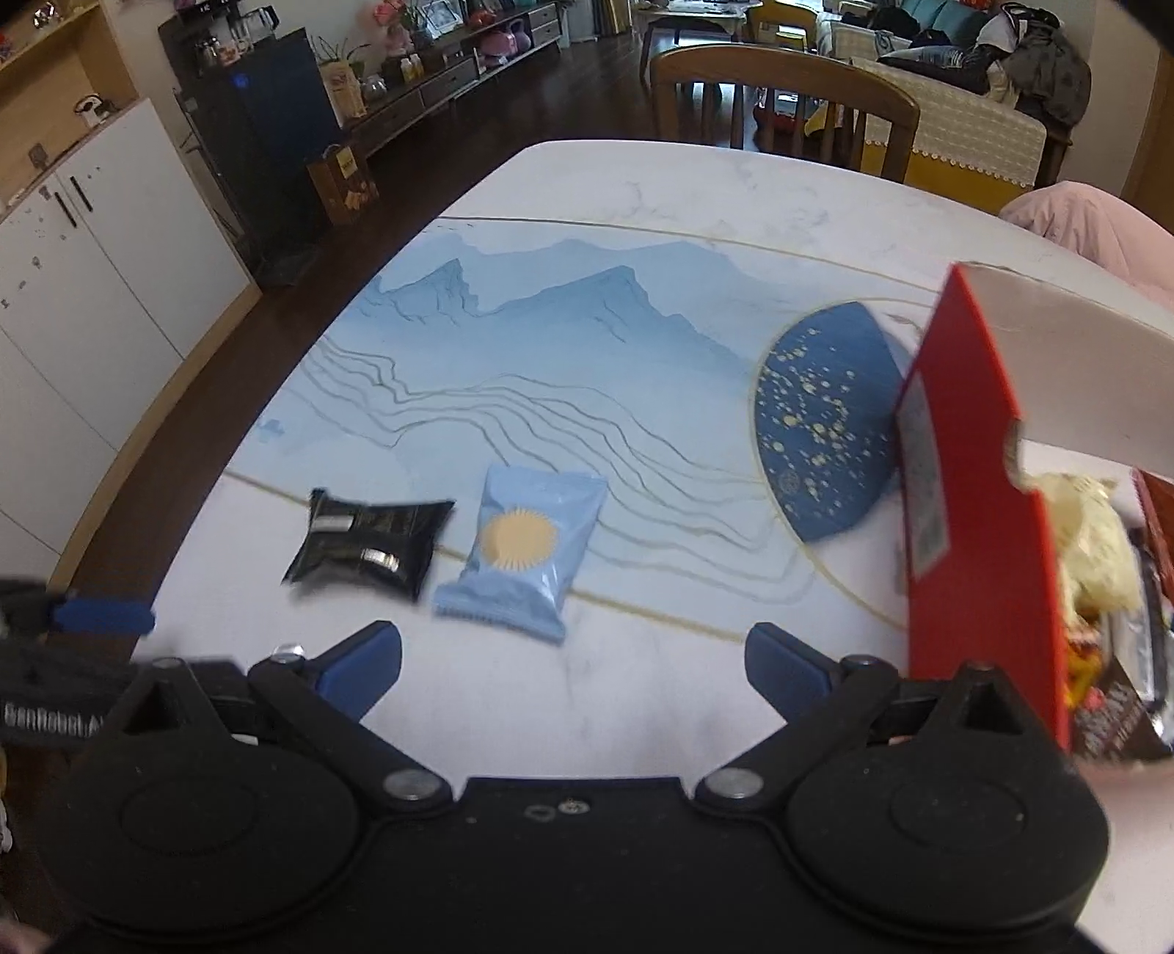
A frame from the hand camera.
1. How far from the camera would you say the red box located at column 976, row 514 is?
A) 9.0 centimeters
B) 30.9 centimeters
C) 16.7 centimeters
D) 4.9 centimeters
C
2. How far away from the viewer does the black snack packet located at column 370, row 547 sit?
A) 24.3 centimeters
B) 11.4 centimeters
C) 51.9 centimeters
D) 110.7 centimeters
A
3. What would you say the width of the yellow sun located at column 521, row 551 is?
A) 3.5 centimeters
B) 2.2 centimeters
A
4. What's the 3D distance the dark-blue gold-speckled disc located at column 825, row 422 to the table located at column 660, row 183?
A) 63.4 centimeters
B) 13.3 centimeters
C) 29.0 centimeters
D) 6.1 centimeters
C
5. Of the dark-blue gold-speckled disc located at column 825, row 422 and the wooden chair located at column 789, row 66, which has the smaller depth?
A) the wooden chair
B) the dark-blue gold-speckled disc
B
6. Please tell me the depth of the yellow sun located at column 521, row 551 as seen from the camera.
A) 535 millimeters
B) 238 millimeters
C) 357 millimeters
B
